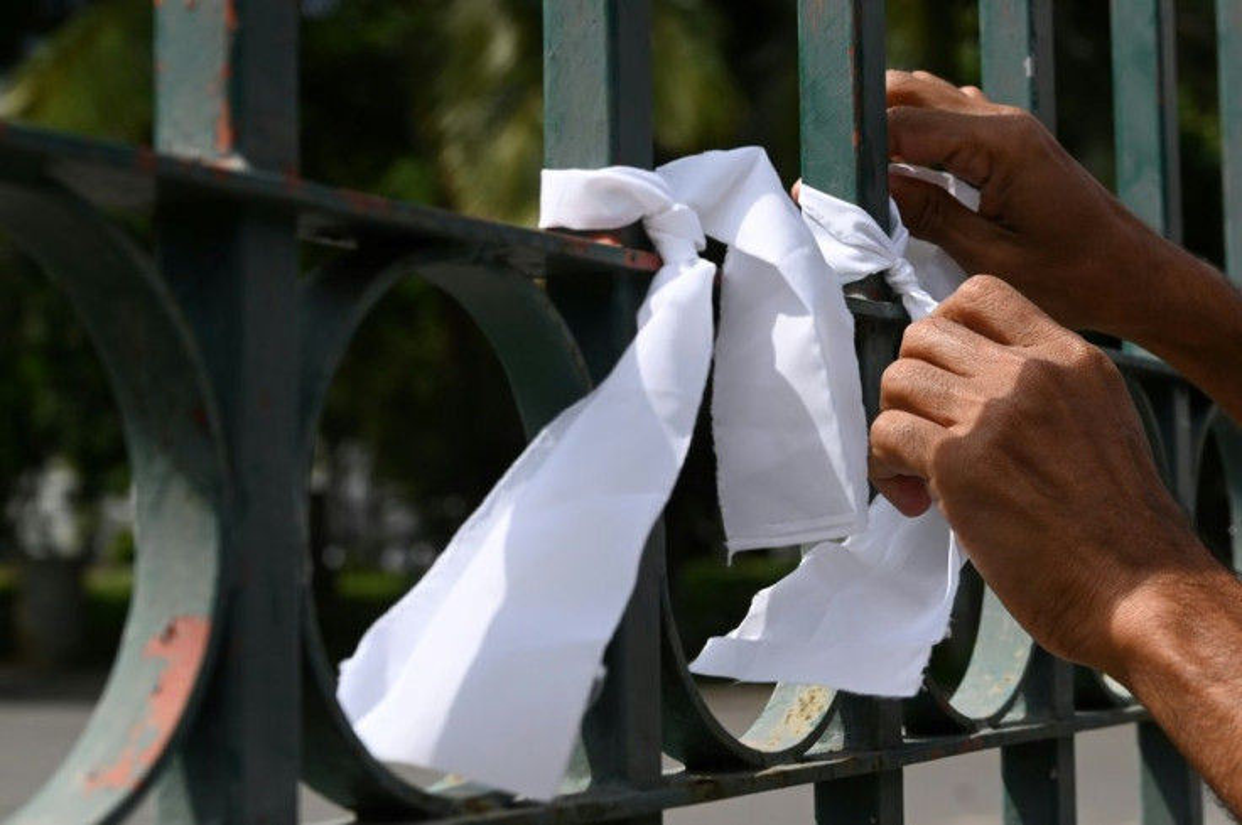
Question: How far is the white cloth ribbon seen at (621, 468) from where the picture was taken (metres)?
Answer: Its depth is about 0.924 metres.

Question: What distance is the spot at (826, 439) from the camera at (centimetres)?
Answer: It's about 101.6 centimetres away.

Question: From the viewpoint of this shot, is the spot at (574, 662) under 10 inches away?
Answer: No.

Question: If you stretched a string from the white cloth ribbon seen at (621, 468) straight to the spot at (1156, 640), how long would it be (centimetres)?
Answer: Somewhere around 23.8 centimetres.

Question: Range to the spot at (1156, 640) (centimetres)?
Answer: I'd say 102.2 centimetres.

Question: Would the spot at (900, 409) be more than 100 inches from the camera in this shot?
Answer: No.

